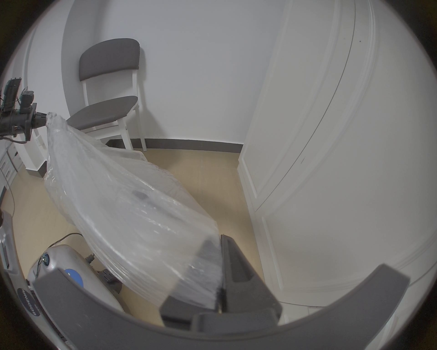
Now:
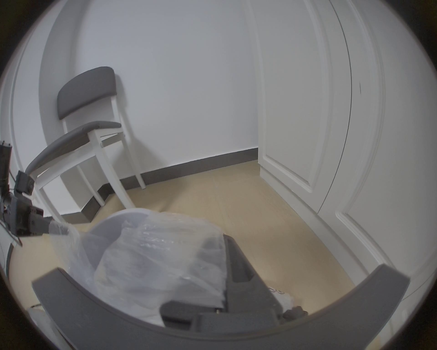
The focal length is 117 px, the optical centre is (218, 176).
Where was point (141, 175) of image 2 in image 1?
[145, 140]
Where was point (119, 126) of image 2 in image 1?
[136, 100]
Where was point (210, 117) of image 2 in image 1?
[214, 110]
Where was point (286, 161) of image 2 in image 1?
[251, 170]
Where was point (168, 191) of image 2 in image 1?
[164, 159]
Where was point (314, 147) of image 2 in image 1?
[266, 173]
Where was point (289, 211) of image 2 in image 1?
[243, 203]
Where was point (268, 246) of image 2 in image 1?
[218, 218]
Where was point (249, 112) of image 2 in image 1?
[248, 115]
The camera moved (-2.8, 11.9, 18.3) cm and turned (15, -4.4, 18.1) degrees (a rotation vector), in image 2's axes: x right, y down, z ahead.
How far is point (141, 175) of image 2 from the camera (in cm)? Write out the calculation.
Same point in image 1: (145, 140)
Lens distortion: too large to triangulate
Estimated depth ≈ 69.2 cm
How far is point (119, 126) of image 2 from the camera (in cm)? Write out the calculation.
Same point in image 1: (136, 100)
Lens distortion: too large to triangulate
Estimated depth ≈ 43.4 cm
